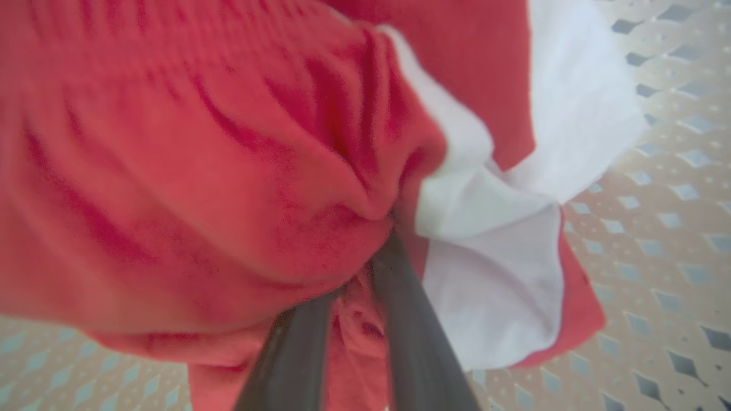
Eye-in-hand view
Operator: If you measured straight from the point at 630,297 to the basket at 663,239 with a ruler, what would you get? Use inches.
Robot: 1 in
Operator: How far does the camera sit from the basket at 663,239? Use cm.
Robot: 11 cm
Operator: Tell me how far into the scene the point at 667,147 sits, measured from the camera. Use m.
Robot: 0.11 m
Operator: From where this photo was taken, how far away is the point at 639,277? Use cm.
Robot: 11 cm
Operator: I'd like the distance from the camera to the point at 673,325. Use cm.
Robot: 9 cm
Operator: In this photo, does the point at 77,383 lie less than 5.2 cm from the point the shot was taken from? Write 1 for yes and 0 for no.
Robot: 0
